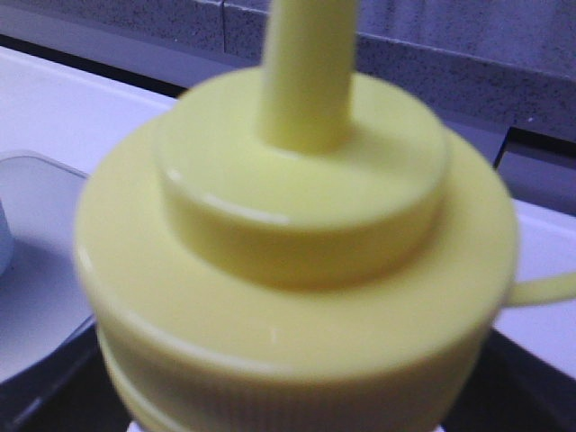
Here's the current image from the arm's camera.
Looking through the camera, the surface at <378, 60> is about 30.8 centimeters away.
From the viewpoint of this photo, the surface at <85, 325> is 19.5 centimeters away.
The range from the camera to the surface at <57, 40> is 46.6 centimeters.
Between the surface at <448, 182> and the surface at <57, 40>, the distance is 50.3 centimeters.
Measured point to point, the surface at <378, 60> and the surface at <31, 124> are 28.9 centimeters apart.
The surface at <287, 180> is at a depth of 5.9 centimeters.
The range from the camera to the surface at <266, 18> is 32.8 centimeters.
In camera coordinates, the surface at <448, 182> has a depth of 7.2 centimeters.
